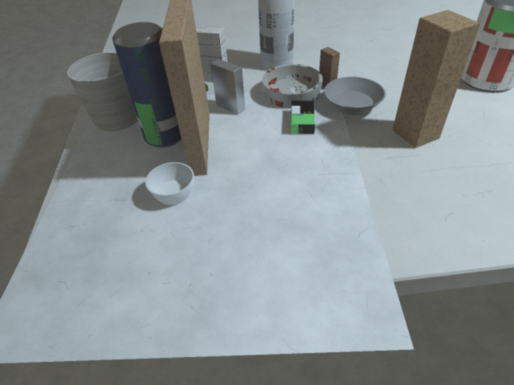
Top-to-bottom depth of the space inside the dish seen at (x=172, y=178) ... 19 millimetres
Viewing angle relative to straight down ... 45°
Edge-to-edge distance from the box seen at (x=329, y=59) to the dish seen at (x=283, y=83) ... 4 millimetres
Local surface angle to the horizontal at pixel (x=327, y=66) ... 89°
